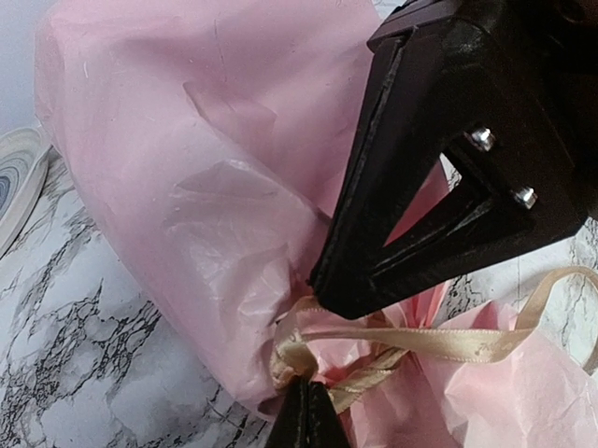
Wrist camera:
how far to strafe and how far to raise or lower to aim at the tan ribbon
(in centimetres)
0.6 centimeters left, 1.6 centimeters up.

